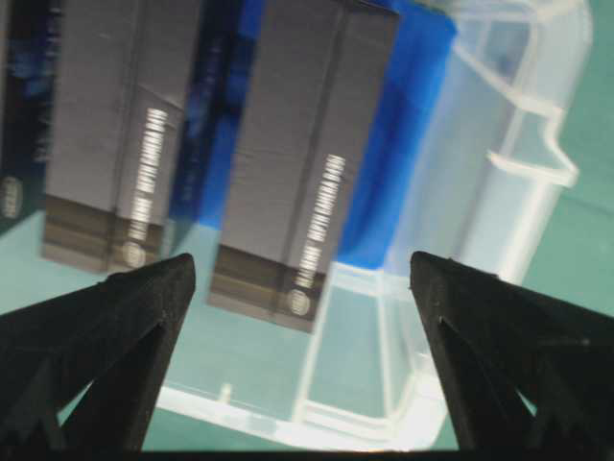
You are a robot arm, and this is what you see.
* **camera proximity the spot at x=531, y=299 vs the spot at x=208, y=391:** the spot at x=531, y=299
* **camera proximity the spot at x=144, y=243 vs the spot at x=360, y=23:** the spot at x=360, y=23
* **camera proximity the spot at x=560, y=178 vs the spot at x=602, y=211:** the spot at x=560, y=178
* **range to the spot at x=117, y=180:** 27.2 centimetres
* **Euclidean distance the spot at x=531, y=299 to the spot at x=144, y=243:** 20.9 centimetres
* **the spot at x=360, y=23 distance from the spot at x=117, y=180:** 12.2 centimetres
* **Euclidean the spot at x=560, y=178–the spot at x=602, y=211:** 18.5 centimetres
